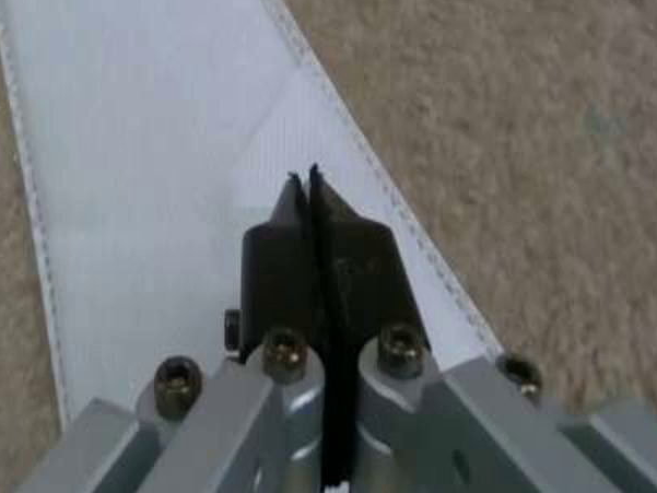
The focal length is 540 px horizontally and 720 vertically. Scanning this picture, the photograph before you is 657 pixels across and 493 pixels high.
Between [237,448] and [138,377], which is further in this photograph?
[138,377]

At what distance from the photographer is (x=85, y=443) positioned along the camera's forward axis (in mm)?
70

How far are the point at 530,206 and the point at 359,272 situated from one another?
6.6 cm

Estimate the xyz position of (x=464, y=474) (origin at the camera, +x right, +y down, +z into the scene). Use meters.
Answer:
(0.019, 0.024, 0.079)

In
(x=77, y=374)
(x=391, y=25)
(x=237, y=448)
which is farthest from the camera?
(x=391, y=25)

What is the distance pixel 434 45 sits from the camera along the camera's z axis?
0.544 feet

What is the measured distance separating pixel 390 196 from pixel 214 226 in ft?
0.17

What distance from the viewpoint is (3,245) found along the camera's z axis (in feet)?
0.48

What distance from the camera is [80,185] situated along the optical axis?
6.23 inches

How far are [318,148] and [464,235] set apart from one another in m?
0.05

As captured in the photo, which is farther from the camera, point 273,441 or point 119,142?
point 119,142

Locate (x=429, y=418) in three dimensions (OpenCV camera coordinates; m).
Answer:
(0.015, 0.020, 0.085)

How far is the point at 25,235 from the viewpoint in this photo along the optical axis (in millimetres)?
148

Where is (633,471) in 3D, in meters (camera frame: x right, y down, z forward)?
(0.038, 0.021, 0.074)

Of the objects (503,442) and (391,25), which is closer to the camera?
(503,442)

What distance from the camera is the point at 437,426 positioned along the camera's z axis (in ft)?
0.27

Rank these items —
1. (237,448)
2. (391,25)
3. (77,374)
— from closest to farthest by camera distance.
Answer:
(237,448), (77,374), (391,25)

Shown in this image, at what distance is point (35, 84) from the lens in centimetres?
16.5

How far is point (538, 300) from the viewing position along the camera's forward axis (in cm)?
14.5

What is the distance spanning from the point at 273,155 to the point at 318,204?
0.136 feet

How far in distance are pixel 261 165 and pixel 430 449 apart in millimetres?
96

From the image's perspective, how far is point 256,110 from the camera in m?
0.17

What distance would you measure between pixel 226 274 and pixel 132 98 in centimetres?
5.5
